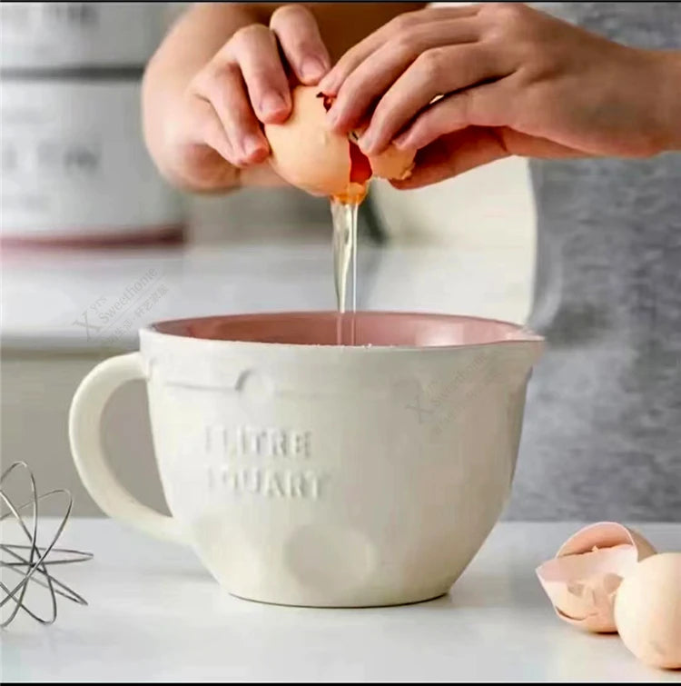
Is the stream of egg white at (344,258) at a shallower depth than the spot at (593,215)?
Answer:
yes
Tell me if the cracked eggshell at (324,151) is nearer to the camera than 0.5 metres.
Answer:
no
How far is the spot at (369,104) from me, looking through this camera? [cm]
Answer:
The depth is 82.7 centimetres.
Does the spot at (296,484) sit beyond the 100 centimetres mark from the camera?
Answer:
no
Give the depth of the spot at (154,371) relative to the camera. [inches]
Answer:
Roughly 31.0 inches.
